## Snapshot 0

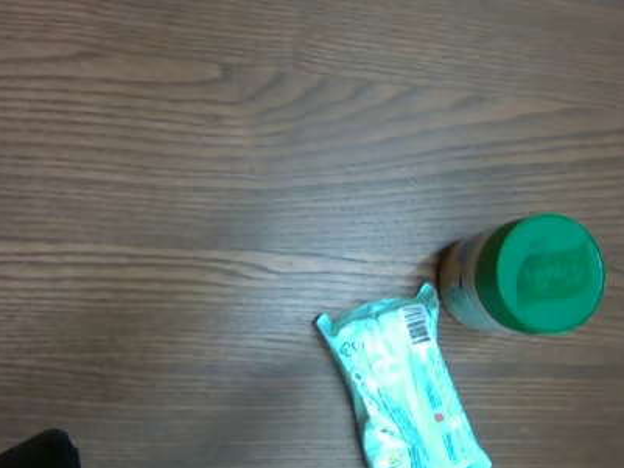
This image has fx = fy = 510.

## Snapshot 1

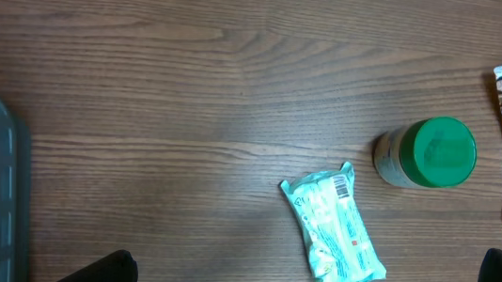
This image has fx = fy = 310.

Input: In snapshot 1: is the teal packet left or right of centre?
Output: right
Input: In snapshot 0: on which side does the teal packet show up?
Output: right
